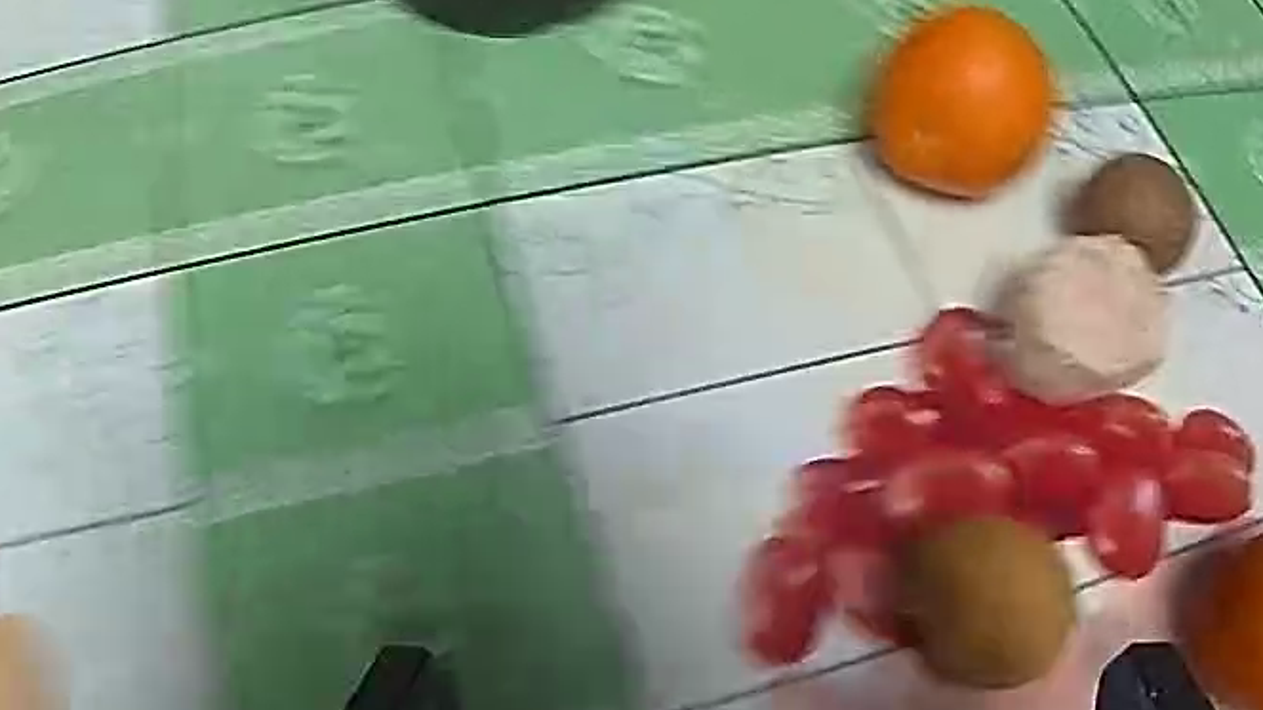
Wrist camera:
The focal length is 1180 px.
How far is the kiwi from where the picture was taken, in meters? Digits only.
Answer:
0.158
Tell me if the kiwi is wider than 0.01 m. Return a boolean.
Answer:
true
